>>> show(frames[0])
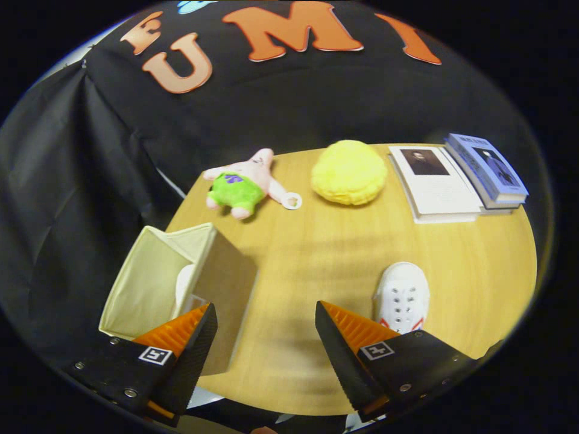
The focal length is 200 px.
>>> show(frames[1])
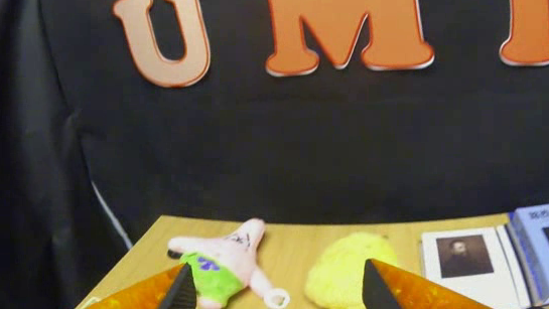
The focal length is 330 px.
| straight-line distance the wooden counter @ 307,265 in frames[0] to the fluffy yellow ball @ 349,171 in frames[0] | 24 cm |
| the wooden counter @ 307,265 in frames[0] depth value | 41 cm |
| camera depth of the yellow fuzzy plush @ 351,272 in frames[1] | 54 cm |
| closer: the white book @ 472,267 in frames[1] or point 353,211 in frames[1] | The white book @ 472,267 in frames[1] |
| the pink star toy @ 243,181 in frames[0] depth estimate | 52 cm |
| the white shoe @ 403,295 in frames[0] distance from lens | 25 cm |
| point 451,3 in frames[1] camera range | 58 cm |
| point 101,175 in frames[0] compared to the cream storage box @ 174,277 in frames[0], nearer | The cream storage box @ 174,277 in frames[0] |
